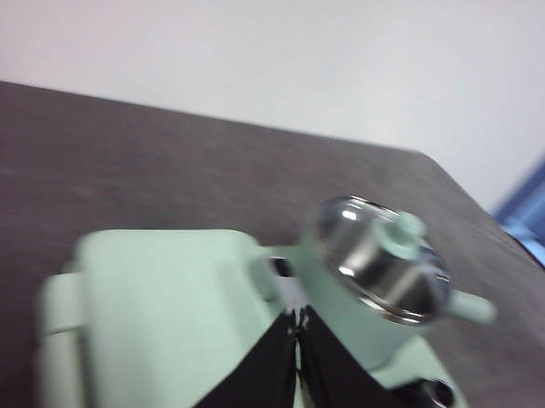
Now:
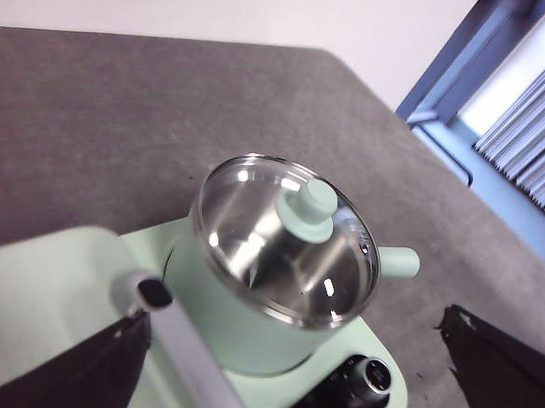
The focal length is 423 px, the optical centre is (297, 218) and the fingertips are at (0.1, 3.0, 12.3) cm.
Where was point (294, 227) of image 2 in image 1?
[386, 246]
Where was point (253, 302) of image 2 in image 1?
[352, 291]
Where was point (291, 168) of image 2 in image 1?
[385, 213]
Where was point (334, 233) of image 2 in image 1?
[417, 260]
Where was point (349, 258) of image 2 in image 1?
[427, 281]
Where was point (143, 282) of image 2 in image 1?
[275, 260]
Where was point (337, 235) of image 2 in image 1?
[419, 262]
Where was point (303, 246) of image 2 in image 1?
[392, 262]
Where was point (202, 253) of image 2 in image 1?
[315, 256]
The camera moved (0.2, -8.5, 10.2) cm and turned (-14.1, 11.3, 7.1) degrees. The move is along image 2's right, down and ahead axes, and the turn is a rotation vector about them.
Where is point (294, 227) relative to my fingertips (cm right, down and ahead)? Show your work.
In image 1: (386, 246)
Lens distortion: small
Corrected for the turn = (386, 246) rotated by (14.1, -11.3, -7.1) degrees = (298, 135)
Disparity in y = 135 - 227 = -92 px
Pixels from centre = 135 - 218 = -83 px
Depth = (focal length · move down - pixels from centre · move ahead) / disparity = (423 · (-8.5) - (-83) · 10.2) / (-92) = (-3595.5 - (-846.6)) / (-92) = -2748.9 / (-92) = 29.9 cm
Right of the camera = (x - centre x) · depth / focal length = (294 - 297) · 29.9 / 423 = -0.2 cm
Down from the camera = (y - centre y) · depth / focal length = (227 - 218) · 29.9 / 423 = 0.6 cm
From the fingertips = (right, down, depth) - fingertips = (-0.2, 0.6, 29.9) - (0.1, 3.0, 12.3) = (-0.3, -2.4, 17.6) cm
Between the fingers? no
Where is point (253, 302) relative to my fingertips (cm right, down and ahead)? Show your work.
In image 1: (352, 291)
Lens distortion: small
Corrected for the turn = (352, 291) rotated by (14.1, -11.3, -7.1) degrees = (270, 184)
Disparity in y = 184 - 302 = -118 px
Pixels from centre = 184 - 218 = -34 px
Depth = (focal length · move down - pixels from centre · move ahead) / disparity = (423 · (-8.5) - (-34) · 10.2) / (-118) = (-3595.5 - (-346.8)) / (-118) = -3248.7 / (-118) = 27.5 cm
Right of the camera = (x - centre x) · depth / focal length = (253 - 297) · 27.5 / 423 = -2.9 cm
Down from the camera = (y - centre y) · depth / focal length = (302 - 218) · 27.5 / 423 = 5.5 cm
From the fingertips = (right, down, depth) - fingertips = (-2.9, 5.5, 27.5) - (0.1, 3.0, 12.3) = (-3.0, 2.5, 15.2) cm
Between the fingers? no
